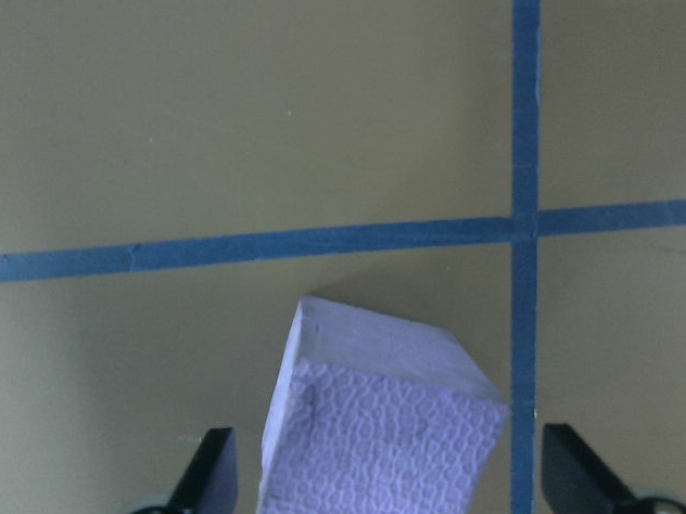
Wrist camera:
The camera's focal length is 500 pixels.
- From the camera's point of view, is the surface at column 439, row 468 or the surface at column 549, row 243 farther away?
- Probably the surface at column 549, row 243.
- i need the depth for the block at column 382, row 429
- Roughly 12.8 centimetres.
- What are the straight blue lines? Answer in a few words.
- Strips of blue tape
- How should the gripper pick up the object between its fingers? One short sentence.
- Turn the gripper to line up with two opposite sides, then close gently.
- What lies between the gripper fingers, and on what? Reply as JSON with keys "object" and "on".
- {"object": "block", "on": "flat surface marked with tape"}
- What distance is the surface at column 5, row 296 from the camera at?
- I'd say 18.0 centimetres.
